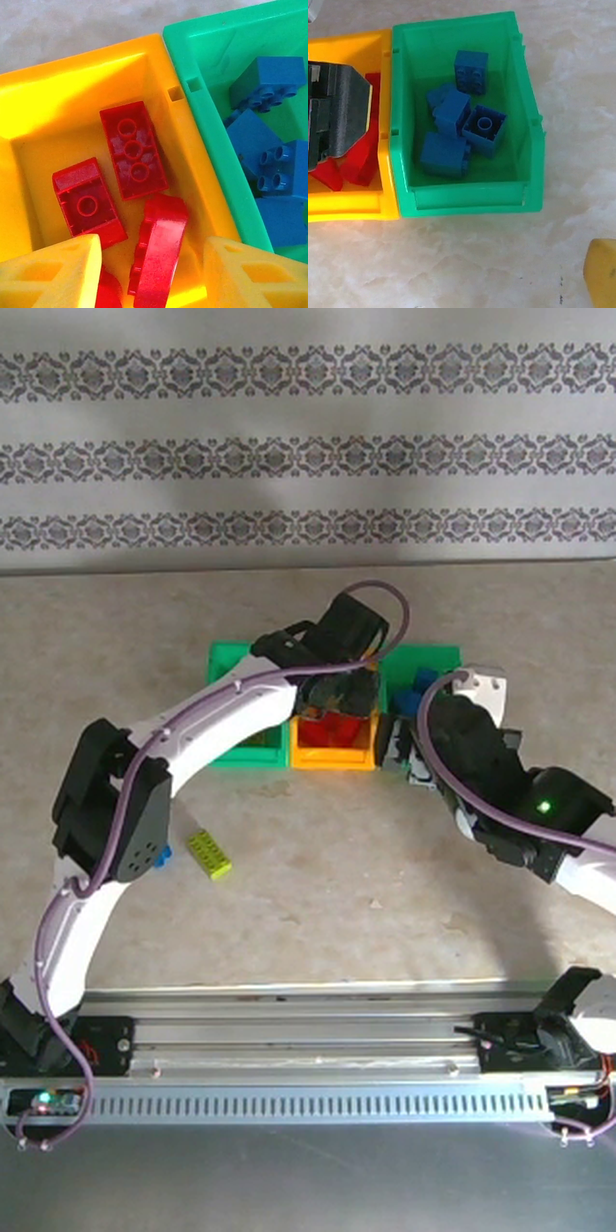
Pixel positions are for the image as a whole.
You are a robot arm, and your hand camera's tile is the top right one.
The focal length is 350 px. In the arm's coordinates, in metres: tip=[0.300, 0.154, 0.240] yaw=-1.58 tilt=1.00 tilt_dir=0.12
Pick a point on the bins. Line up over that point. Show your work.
Bins: at (466, 199)
Going straight down, the gripper lands at: (470, 305)
Error right in the image: about 0.005 m
Error up in the image: about 0.079 m
Image right, in the arm's axes = (cos(yaw), sin(yaw)) = (cos(-1.58), sin(-1.58)) = (-0.009, -1.000)
Image up, in the arm's axes = (-sin(yaw), cos(yaw)) = (1.000, -0.009)
Move = error right * image right + error up * image up = 0.005 * (-0.009, -1.000) + 0.079 * (1.000, -0.009) = (0.079, -0.006) m
New position = tip + move = (0.300, 0.154) + (0.079, -0.006) = (0.379, 0.148) m
Length of the move = sqrt(0.079^2 + (-0.006)^2) = 0.079 m
Lined up before the move (within 0.02 m)? 0.079 >= 0.02, so no
